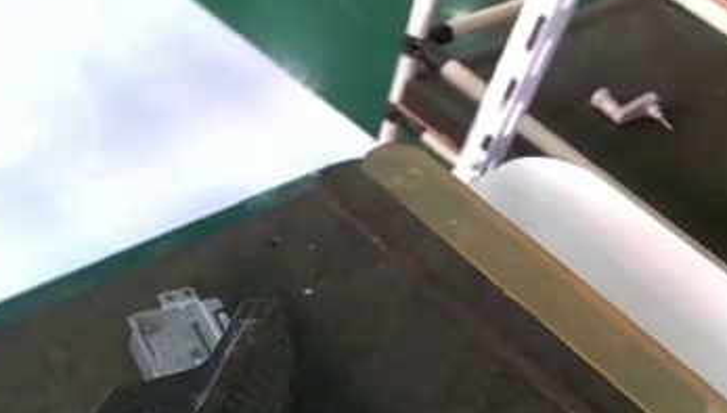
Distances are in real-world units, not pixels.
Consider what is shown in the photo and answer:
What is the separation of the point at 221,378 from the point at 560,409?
0.29 metres

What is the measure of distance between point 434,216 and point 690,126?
3.362ft

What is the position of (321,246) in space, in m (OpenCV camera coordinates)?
(-0.019, 0.020, 0.458)

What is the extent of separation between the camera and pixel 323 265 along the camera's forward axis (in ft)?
1.47

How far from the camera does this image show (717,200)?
1255mm

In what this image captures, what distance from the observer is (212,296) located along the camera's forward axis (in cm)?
42.5

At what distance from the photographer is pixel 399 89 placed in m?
1.37

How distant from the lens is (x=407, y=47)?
1.39 metres

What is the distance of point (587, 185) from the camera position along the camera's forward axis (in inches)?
23.11

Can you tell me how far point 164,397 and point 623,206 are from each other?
0.49 m

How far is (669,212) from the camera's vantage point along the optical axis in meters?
1.21

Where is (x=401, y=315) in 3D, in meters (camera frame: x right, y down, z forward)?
(0.019, 0.052, 0.430)

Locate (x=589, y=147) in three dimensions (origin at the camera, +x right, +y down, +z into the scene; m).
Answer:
(0.319, -0.083, 1.261)

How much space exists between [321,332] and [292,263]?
45 millimetres

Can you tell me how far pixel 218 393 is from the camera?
5.11 inches

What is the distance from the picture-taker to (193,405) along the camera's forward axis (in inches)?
4.99
